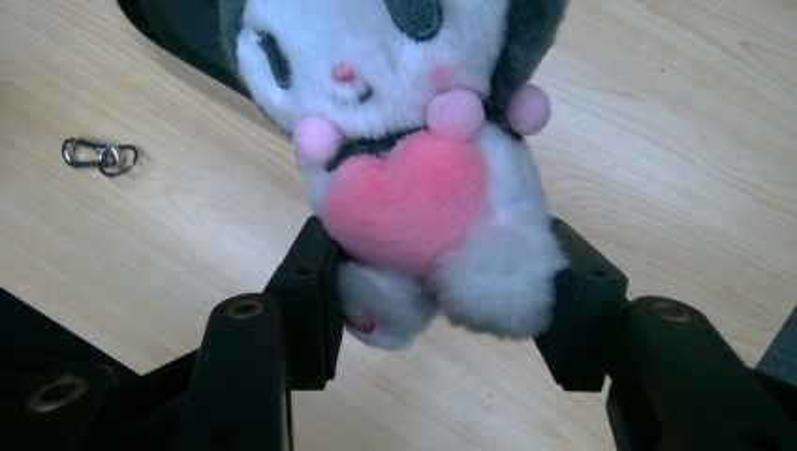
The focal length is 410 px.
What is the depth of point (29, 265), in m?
0.32
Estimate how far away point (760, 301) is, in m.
0.28
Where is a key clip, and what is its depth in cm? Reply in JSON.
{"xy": [87, 155], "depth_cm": 31.7}
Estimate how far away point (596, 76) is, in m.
0.28
